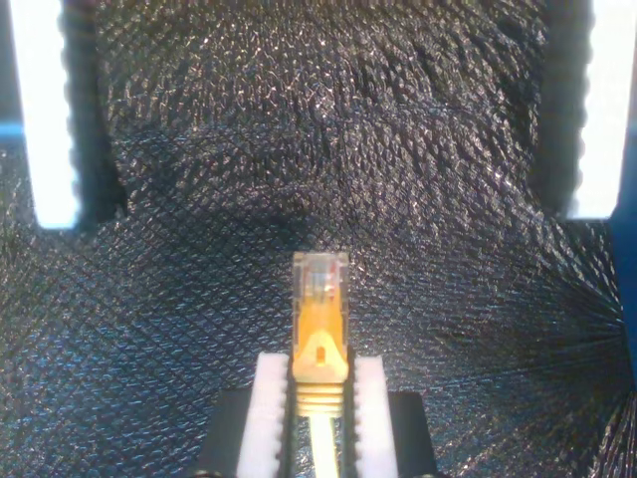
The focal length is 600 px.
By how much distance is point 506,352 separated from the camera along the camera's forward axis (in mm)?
462

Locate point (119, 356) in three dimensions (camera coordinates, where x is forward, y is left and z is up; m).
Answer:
(0.438, 0.148, -0.086)

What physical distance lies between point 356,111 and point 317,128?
35 millimetres

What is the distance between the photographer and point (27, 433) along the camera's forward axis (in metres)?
0.426

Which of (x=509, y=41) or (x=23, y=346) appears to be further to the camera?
(x=509, y=41)

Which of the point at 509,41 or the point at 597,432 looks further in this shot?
the point at 509,41

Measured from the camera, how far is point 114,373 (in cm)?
43.6

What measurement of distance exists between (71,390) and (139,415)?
0.052 metres

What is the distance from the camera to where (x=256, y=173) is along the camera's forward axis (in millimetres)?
463

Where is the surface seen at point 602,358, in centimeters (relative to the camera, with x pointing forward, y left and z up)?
(46.9, -21.3, -9.5)

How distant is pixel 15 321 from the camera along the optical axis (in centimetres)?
43.6

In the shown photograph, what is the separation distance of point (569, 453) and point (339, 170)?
27.1 cm

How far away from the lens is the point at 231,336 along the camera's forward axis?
1.464 ft

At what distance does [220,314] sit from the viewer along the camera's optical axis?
0.448 meters

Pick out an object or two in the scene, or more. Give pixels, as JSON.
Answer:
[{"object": "plug", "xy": [318, 289]}]

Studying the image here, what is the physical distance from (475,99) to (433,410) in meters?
0.244

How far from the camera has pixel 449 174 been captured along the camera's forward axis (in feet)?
1.566

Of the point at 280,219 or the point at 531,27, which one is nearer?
the point at 280,219
